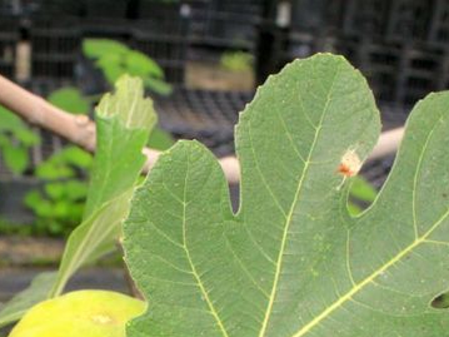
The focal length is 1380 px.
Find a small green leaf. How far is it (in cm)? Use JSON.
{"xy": [111, 174], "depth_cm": 40.4}
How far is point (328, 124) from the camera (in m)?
0.370
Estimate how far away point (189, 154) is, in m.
0.359
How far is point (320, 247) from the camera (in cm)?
38.2
